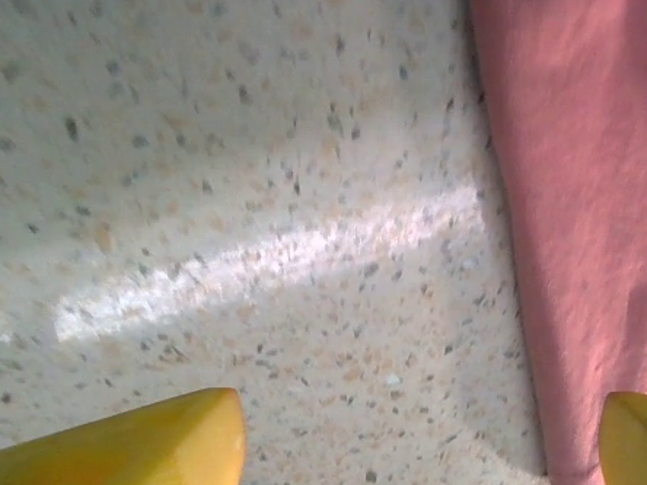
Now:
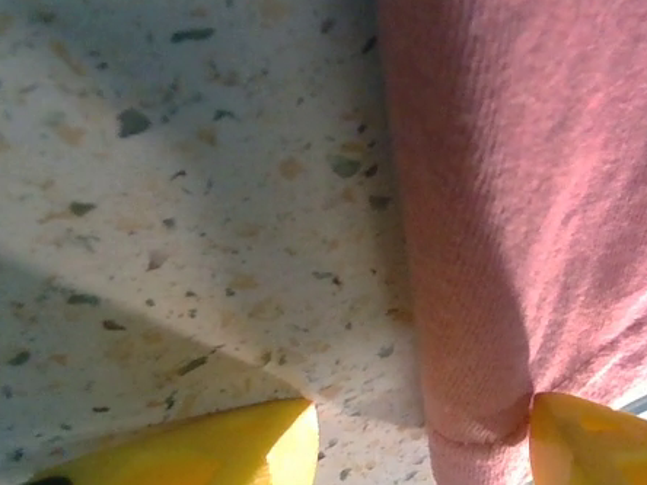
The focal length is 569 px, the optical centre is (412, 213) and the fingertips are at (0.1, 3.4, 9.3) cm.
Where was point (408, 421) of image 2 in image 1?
[535, 473]
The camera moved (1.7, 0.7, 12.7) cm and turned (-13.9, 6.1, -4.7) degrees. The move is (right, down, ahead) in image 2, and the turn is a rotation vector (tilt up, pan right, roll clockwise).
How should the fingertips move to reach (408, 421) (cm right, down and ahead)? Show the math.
Same point in image 1: (535, 473)
Lens distortion: small
Without the rotation = (535, 473) rotated by (13.9, -6.1, 4.7) degrees = (451, 323)
Parallax in y = 323 - 421 = -98 px
Pixels from centre = 323 - 213 = 110 px
Depth = (focal length * move down - pixels from centre * move ahead) / parallax = (569 * 0.7 - 110 * 12.7) / (-98) = (398.3 - 1397) / (-98) = -998.7 / (-98) = 10.2 cm
Right of the camera = (x - centre x) * depth / focal length = (408 - 412) * 10.2 / 569 = -0.1 cm
Down from the camera = (y - centre y) * depth / focal length = (421 - 213) * 10.2 / 569 = 3.7 cm
Offset = (right, down, depth) - fingertips = (-0.1, 3.7, 10.2) - (0.1, 3.4, 9.3) = (-0.2, 0.3, 0.9) cm
Would the fingertips close on that exact spot? maybe
